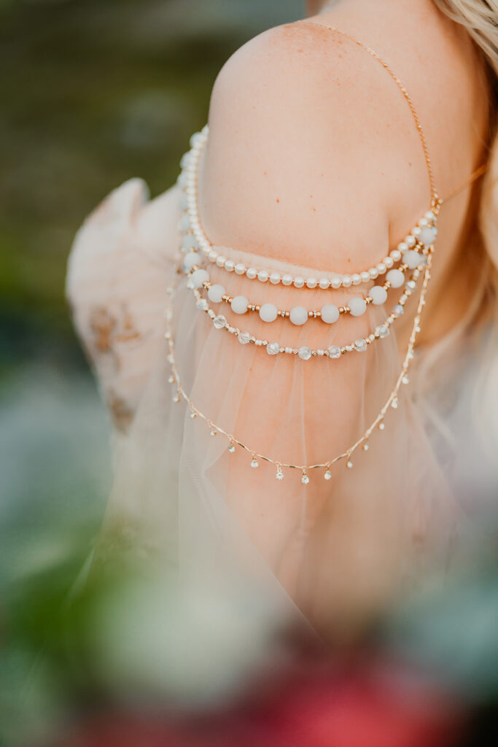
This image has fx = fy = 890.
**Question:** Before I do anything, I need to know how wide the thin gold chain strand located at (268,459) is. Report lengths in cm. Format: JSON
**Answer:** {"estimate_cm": 13.1}

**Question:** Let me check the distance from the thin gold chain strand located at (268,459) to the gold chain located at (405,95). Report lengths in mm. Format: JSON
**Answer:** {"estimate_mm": 197}

